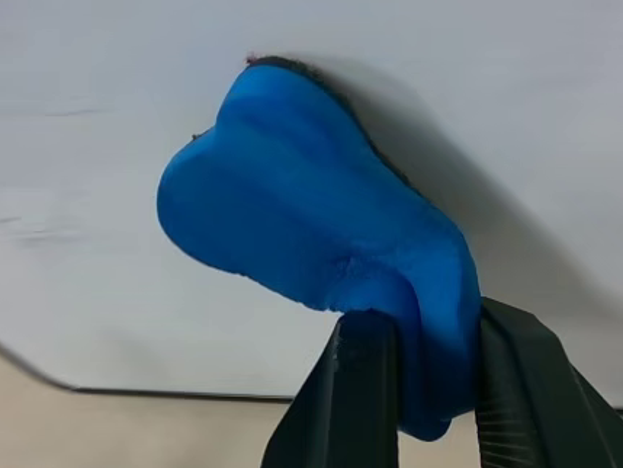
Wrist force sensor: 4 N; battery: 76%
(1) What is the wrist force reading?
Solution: The wrist force sensor reads 4 N.
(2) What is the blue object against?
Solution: whiteboard
(3) I need to know: is the small bright blue eraser located at (314, 228) over 3.7 cm from the camera?
Solution: Yes
(4) Along the viewing direction, how far away is the spot at (326, 218)? Tell me briefly.
Solution: I'd say 8.7 cm.
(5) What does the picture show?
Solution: A dark gripper is holding a blue eraser against a white board.
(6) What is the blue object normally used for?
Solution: wiping off marker writing
